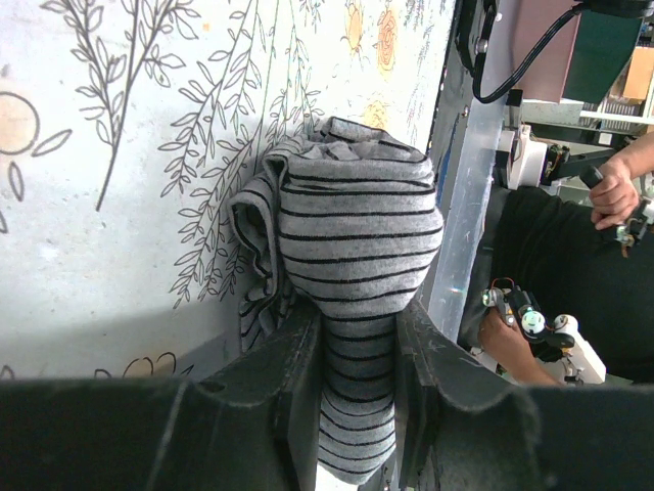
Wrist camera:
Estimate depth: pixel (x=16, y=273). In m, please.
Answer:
0.074 m
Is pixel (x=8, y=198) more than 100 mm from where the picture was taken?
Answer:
no
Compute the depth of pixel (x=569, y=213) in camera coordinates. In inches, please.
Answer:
36.6 in
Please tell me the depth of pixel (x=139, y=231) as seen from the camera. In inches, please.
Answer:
3.7 in
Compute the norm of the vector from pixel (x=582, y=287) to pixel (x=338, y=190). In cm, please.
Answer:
92.4 cm
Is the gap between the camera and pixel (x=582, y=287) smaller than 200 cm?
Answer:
yes
